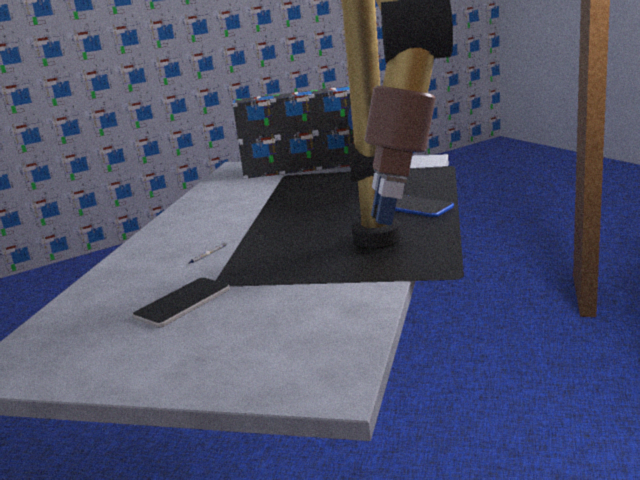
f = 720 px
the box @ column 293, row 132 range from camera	1.8 m
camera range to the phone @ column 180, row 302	1.2 m
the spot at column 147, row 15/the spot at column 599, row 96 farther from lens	the spot at column 147, row 15
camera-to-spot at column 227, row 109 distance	4.3 m
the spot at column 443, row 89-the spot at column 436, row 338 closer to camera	the spot at column 436, row 338
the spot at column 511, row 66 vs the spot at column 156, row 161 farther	the spot at column 511, row 66
